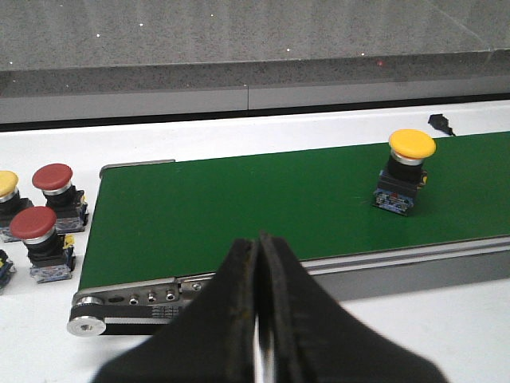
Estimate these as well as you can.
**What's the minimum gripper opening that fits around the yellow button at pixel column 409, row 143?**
About 0.037 m

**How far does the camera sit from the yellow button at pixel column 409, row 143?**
About 0.341 m

